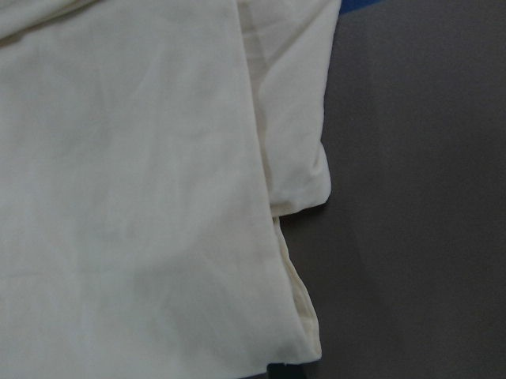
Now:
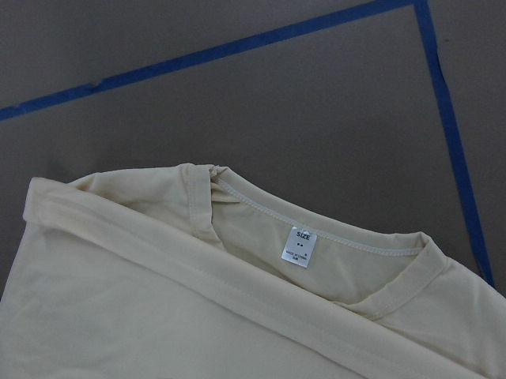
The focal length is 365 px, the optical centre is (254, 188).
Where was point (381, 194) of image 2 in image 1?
out of view
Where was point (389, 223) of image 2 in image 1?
out of view
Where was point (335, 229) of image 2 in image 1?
out of view
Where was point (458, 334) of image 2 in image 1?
out of view
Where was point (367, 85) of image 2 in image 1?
out of view
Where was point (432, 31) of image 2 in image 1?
out of view
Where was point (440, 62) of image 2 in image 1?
out of view
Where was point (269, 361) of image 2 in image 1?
out of view
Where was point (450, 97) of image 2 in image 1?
out of view
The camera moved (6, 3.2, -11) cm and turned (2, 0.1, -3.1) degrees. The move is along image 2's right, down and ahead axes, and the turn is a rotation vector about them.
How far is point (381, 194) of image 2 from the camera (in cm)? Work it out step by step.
Same point in image 1: out of view, so can't triangulate
Estimated depth: about 27.1 cm
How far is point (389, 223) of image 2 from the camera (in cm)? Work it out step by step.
Same point in image 1: out of view, so can't triangulate
Estimated depth: about 27.0 cm
